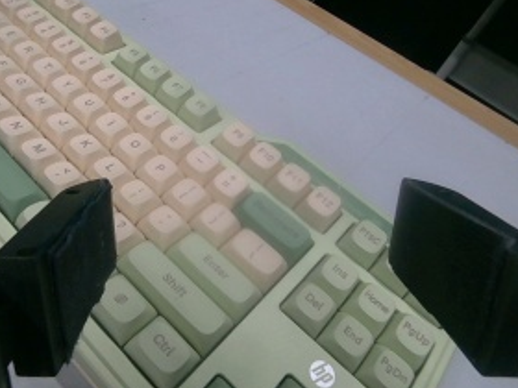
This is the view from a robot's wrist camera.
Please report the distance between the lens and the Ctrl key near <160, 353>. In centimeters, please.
Looks like 14.0 centimeters.
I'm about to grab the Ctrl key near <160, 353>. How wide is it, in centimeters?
2.1 centimeters
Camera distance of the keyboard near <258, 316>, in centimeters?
Looks like 16.3 centimeters.
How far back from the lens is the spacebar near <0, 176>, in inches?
It's roughly 6.8 inches from the lens.
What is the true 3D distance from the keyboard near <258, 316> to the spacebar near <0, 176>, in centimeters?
Around 12.4 centimeters, point to point.
